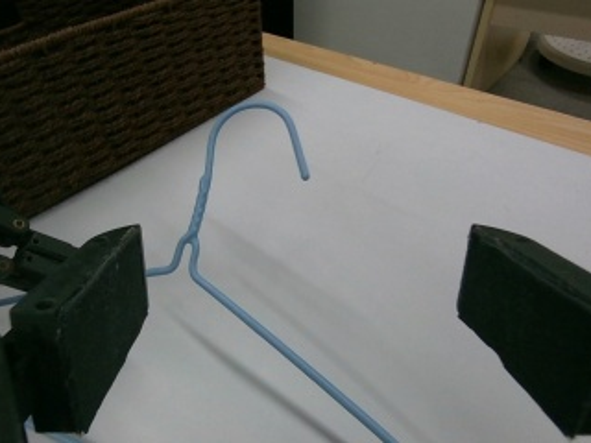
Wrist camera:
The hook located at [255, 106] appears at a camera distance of 412 mm.
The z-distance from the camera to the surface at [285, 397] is 212 mm.
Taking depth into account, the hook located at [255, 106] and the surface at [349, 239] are 196 mm apart.
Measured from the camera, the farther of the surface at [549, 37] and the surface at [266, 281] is the surface at [549, 37].
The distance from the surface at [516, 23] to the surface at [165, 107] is 1258 mm.
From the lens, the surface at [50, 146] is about 300 mm away.
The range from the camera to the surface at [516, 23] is 1230 mm.
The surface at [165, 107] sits 364 mm from the camera.
